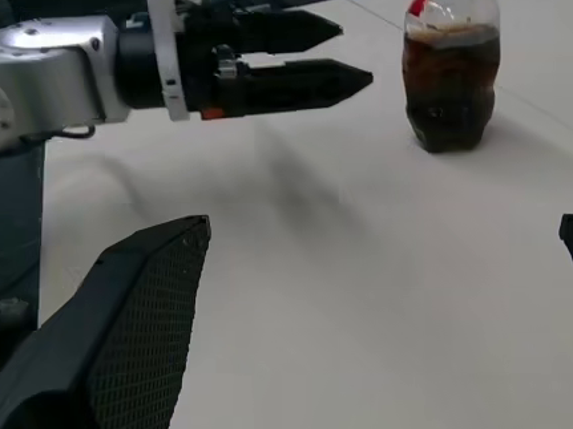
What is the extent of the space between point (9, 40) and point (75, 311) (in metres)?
0.29

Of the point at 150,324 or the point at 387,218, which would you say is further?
the point at 387,218

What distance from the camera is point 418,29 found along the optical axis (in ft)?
1.12

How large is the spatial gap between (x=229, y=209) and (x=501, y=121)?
23.0 cm

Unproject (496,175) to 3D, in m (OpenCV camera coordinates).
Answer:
(0.148, -0.027, 0.362)

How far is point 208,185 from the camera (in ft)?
1.31

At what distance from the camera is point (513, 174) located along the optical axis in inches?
14.19

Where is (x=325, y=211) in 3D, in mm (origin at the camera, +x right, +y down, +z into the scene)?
(26, -2, 358)

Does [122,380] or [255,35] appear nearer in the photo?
[122,380]

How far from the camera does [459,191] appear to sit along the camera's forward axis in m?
0.35

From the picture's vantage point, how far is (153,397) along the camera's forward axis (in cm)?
7.8

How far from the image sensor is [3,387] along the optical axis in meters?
0.06

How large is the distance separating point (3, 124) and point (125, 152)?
0.499 feet

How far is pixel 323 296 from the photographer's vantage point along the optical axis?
30.1cm

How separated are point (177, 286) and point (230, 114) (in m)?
0.24

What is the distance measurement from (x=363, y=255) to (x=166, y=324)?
0.25 m

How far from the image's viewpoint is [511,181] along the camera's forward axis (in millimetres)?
356

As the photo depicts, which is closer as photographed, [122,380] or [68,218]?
[122,380]

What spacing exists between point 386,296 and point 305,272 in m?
0.05

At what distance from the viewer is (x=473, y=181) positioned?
1.184ft

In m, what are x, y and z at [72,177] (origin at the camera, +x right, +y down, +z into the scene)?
(-0.170, -0.031, 0.433)
